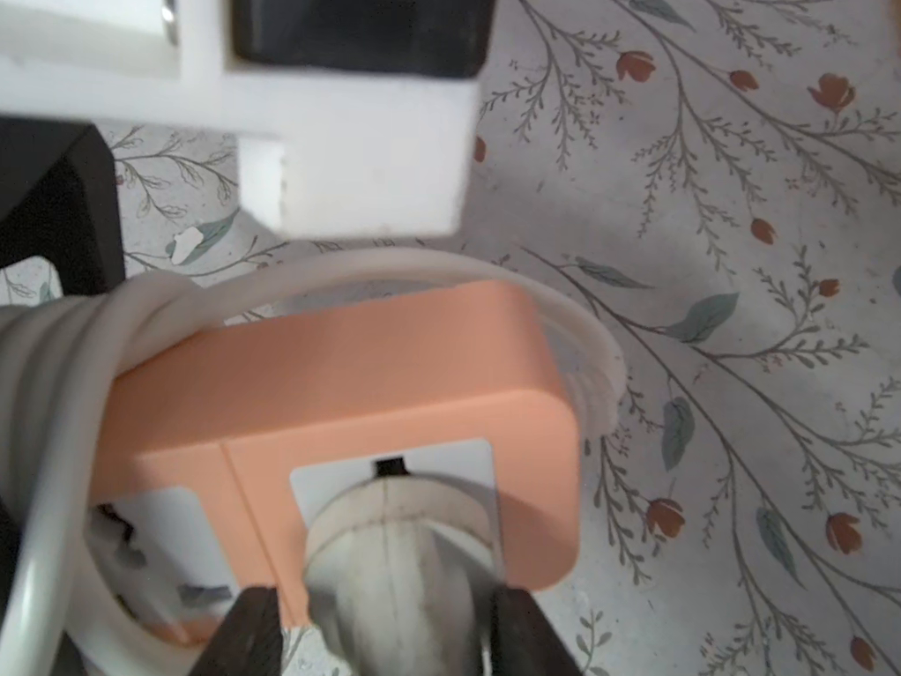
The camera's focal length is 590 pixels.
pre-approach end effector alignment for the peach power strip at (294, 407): left by 0.6 in; up by 1.2 in
